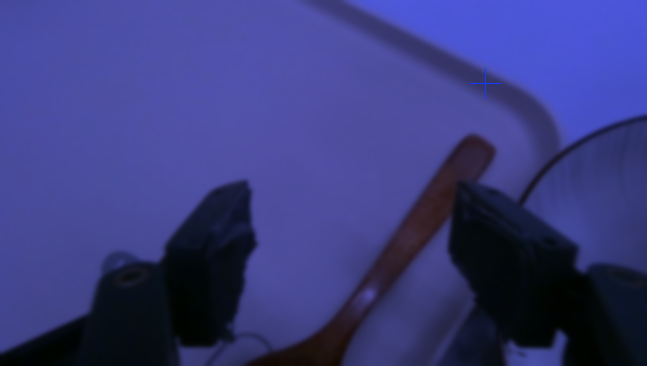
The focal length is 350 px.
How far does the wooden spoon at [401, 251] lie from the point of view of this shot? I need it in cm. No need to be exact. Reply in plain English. Around 14 centimetres.
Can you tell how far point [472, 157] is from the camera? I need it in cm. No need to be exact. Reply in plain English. Close to 16 centimetres.
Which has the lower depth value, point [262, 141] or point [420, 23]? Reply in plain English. Point [262, 141], I think.
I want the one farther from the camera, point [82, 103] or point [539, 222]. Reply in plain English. That's point [82, 103].
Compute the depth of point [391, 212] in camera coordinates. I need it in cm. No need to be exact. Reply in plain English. 16 centimetres.
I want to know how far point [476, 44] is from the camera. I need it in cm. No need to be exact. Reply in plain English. Roughly 20 centimetres.
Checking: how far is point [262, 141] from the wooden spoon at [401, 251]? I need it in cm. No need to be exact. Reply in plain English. Around 9 centimetres.
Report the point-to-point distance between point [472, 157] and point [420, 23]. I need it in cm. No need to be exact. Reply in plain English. The distance is about 10 centimetres.
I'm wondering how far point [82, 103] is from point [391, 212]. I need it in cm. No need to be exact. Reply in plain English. Around 18 centimetres.
